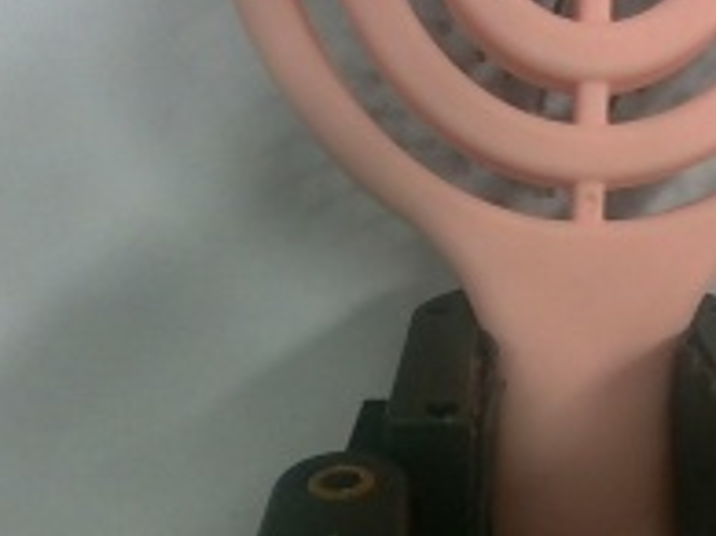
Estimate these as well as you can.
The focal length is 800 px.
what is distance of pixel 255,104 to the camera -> The camera is 0.112m from pixel 255,104.
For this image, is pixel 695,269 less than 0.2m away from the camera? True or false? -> True
